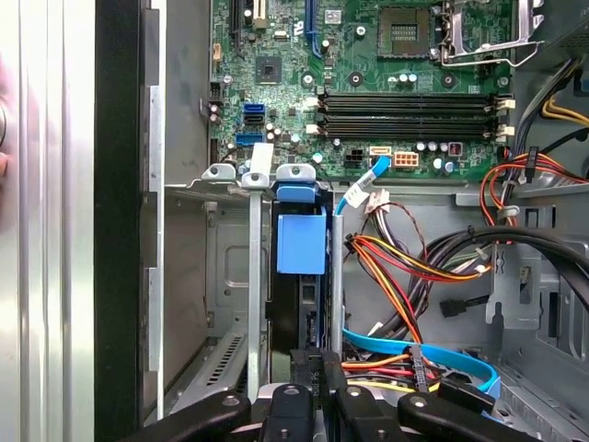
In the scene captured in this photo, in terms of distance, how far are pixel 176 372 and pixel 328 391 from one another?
138mm

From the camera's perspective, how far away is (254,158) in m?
0.241

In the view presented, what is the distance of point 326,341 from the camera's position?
0.170 metres

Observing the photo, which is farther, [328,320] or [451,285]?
[451,285]

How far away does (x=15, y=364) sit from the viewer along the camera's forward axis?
33.0cm

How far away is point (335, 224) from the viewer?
0.170 meters

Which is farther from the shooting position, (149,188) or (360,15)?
(360,15)

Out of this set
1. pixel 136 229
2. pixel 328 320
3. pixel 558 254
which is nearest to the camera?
pixel 136 229

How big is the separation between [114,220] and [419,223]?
24.0 centimetres

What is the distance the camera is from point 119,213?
0.481 feet

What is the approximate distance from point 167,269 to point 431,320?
0.737ft

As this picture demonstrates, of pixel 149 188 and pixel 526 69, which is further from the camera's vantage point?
pixel 526 69

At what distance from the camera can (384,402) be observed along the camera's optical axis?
0.109m

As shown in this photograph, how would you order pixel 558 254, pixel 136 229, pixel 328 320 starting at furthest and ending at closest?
pixel 558 254
pixel 328 320
pixel 136 229

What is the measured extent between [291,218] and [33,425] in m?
0.347

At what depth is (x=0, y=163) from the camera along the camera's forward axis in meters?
0.321

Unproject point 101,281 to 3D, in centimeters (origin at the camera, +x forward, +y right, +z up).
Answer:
(14.7, -7.9, -2.3)

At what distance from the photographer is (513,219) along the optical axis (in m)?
0.270

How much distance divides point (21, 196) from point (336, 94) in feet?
0.968

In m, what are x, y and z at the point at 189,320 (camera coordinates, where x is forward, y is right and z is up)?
(0.257, -0.075, -0.067)

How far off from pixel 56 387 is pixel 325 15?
0.404 meters

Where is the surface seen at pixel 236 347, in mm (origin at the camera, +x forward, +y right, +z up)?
(274, -43, -92)

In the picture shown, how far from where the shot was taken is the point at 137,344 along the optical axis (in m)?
0.148
